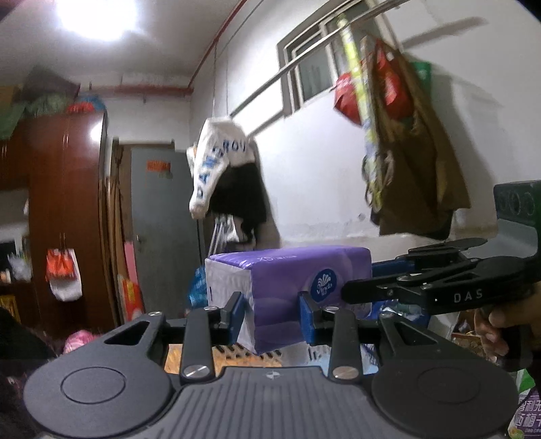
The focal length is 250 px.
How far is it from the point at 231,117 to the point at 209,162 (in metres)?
0.463

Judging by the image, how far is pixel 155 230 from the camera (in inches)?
96.23

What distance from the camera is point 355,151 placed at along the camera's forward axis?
0.931 meters

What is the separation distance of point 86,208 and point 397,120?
2.347 meters

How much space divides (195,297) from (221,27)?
2357 mm

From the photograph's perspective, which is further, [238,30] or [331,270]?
[238,30]

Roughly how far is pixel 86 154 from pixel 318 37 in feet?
6.962

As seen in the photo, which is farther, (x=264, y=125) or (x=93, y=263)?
(x=93, y=263)

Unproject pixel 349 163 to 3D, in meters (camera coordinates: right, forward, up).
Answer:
(0.326, 0.962, 0.312)

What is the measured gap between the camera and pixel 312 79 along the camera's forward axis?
1160 millimetres

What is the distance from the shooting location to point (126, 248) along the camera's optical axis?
7.648ft

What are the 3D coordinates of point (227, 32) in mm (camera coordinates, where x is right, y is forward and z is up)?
(-405, 1752, 1969)

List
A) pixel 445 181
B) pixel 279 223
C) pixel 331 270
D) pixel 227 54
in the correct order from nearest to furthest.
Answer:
pixel 331 270 < pixel 445 181 < pixel 279 223 < pixel 227 54

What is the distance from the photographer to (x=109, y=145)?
7.546 feet

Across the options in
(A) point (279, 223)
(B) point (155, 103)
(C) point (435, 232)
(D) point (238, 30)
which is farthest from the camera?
(B) point (155, 103)

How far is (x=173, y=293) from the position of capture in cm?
253.3

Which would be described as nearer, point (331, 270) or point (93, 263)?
point (331, 270)

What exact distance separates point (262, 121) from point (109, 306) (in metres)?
2.019

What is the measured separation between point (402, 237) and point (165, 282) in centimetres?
236.2

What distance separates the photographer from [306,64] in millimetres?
1179

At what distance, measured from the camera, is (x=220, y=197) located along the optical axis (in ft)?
4.332

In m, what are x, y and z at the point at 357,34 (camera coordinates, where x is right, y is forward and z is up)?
(0.277, 0.563, 0.653)

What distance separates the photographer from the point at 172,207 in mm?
2549
